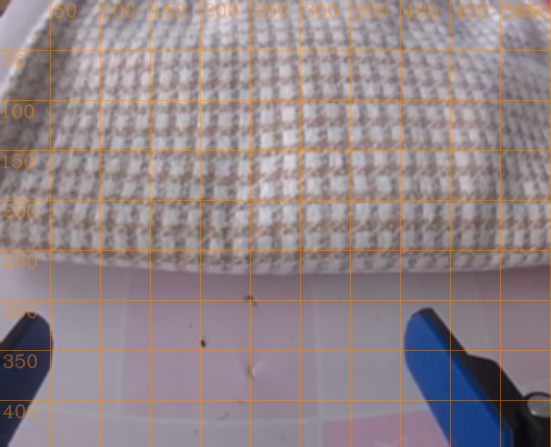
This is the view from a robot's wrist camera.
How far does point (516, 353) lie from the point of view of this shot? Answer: 9 inches
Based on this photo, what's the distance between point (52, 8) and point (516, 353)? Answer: 15 inches
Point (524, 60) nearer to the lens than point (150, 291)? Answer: no
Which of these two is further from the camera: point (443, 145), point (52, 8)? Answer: point (52, 8)
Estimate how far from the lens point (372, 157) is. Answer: 9 inches
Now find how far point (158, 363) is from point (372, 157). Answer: 6 inches
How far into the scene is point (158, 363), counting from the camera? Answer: 8 inches
